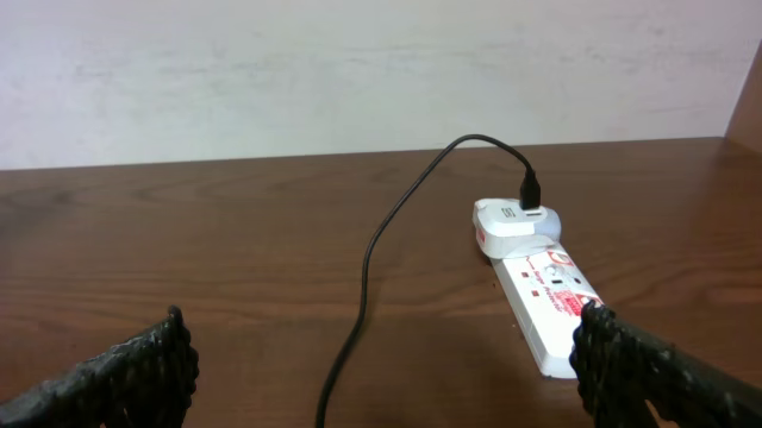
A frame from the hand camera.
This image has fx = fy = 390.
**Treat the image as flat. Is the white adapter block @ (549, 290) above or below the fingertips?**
Above

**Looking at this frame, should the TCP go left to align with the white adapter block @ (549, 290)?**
Nope

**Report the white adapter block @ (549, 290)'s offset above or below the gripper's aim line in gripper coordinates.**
Down: 10.8 cm

